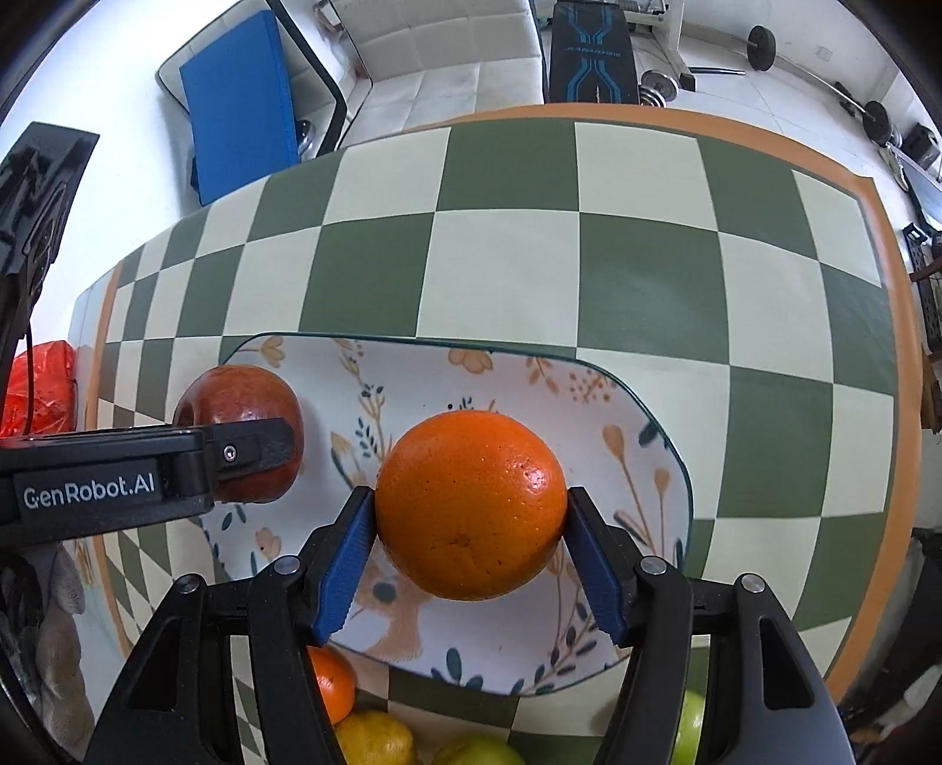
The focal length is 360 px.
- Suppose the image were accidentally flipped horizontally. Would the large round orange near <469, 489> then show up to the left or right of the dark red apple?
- left
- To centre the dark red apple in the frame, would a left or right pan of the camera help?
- left
